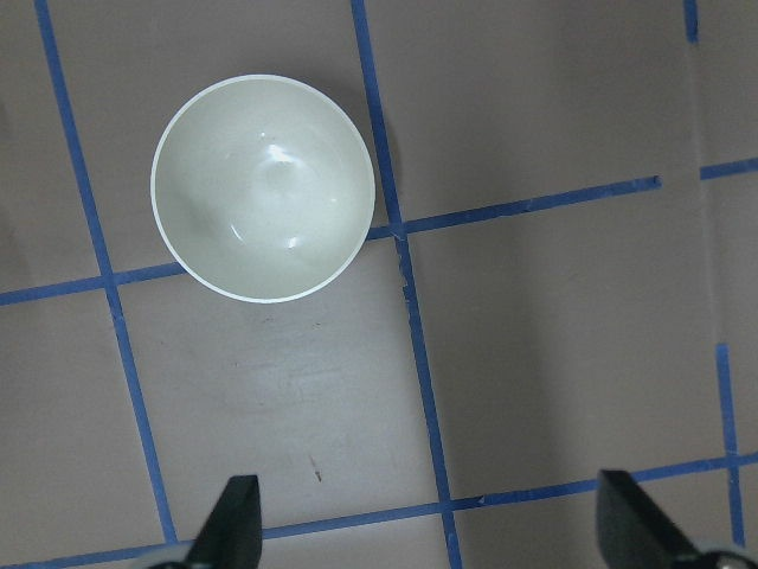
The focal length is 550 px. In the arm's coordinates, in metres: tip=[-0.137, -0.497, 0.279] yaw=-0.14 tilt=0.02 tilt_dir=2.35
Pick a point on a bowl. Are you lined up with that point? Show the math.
Bowl: pixel (262, 178)
Where the gripper would land: (407, 322)
Offset right in the picture ≈ -0.112 m
Offset up in the picture ≈ 0.117 m
Picture right, in the arm's axes = (cos(yaw), sin(yaw)) = (cos(-0.14), sin(-0.14)) = (0.990, -0.140)
Picture up, in the arm's axes = (-sin(yaw), cos(yaw)) = (0.140, 0.990)
Move = offset right * picture right + offset up * picture up = -0.112 * (0.990, -0.140) + 0.117 * (0.140, 0.990) = (-0.095, 0.132) m
New position = tip + move = (-0.137, -0.497) + (-0.095, 0.132) = (-0.232, -0.365) m
Length of the move = sqrt((-0.095)^2 + 0.132^2) = 0.163 m
Lined up (within 0.02 m)? 0.163 >= 0.02, so no
